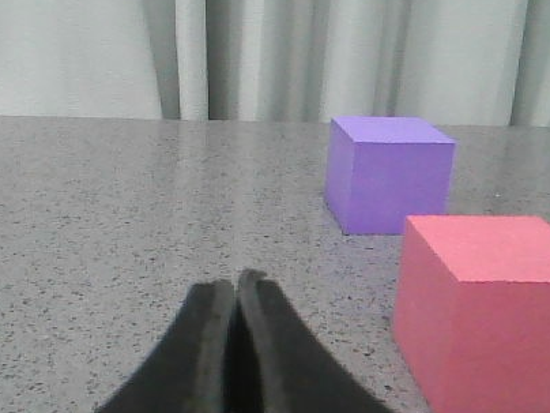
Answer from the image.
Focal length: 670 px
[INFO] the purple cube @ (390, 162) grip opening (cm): 7.9
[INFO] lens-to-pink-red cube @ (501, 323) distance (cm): 23.9
